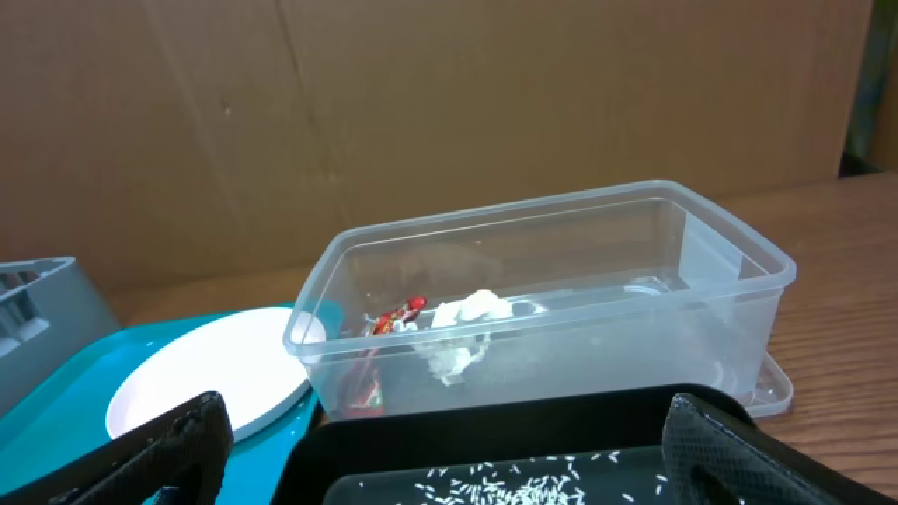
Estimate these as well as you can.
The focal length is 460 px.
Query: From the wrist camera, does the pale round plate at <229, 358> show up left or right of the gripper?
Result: Left
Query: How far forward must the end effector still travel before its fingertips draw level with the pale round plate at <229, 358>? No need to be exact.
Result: 0.29 meters
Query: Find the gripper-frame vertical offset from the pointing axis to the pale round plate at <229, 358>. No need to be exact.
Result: 0.21 meters down
